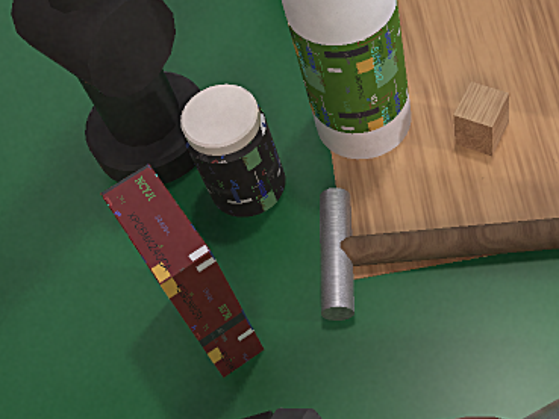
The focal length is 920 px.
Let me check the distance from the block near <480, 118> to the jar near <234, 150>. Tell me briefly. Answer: Roughly 0.211 m in a straight line.
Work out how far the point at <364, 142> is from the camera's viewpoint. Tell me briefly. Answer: 0.801 m from the camera.
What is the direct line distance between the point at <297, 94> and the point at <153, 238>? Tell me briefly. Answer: About 0.303 m apart.
